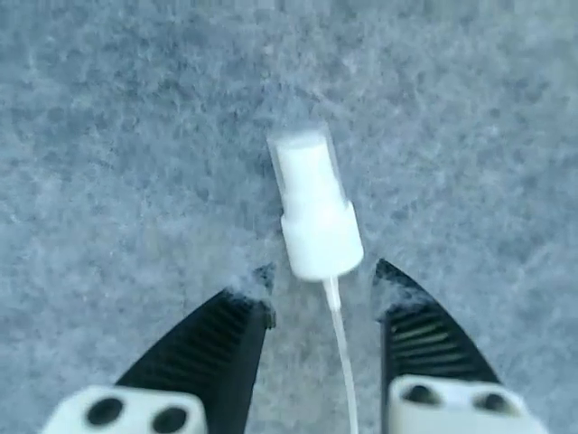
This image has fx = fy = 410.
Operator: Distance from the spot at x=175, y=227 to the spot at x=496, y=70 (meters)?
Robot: 0.111 meters
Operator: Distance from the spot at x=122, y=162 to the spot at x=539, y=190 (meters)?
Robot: 0.133 meters
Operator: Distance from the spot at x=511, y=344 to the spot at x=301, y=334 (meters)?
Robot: 0.078 meters
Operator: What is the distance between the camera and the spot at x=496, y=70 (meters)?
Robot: 0.115 meters
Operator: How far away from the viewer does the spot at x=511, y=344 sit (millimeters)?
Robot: 151 millimeters
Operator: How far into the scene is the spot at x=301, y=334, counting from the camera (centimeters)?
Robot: 15.6 centimeters
